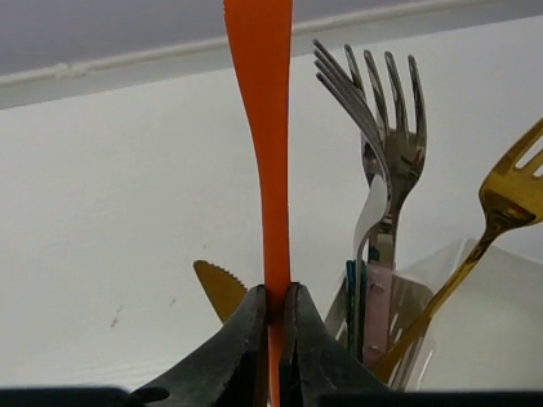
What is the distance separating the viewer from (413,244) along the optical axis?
0.354 m

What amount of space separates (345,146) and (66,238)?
222 millimetres

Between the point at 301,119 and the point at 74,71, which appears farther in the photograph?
the point at 74,71

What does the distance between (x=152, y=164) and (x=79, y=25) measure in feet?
0.394

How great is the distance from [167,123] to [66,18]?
4.13 inches

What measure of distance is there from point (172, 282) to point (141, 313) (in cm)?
3.1

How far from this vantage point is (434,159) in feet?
1.223

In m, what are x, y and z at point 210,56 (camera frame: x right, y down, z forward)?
(-0.049, -0.121, 0.431)

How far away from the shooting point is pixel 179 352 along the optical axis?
35.2cm

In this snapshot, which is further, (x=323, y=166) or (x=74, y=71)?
(x=74, y=71)

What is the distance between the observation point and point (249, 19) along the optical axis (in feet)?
0.346

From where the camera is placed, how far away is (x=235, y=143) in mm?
398

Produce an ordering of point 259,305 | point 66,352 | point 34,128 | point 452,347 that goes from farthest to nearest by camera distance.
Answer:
point 34,128 > point 66,352 > point 452,347 > point 259,305

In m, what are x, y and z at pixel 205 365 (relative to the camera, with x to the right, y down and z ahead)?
(-0.011, 0.028, 0.088)

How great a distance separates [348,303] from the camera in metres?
0.219

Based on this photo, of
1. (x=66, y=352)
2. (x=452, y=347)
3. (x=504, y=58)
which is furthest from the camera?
(x=504, y=58)

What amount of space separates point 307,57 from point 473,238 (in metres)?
0.193

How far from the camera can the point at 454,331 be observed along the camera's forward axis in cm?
32.6

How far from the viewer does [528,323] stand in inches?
12.56

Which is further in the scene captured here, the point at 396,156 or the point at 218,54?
the point at 218,54

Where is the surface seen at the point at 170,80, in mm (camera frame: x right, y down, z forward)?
(-81, -100, 425)

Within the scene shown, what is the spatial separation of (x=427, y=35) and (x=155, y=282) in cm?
28.5

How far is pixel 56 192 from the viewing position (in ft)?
1.331
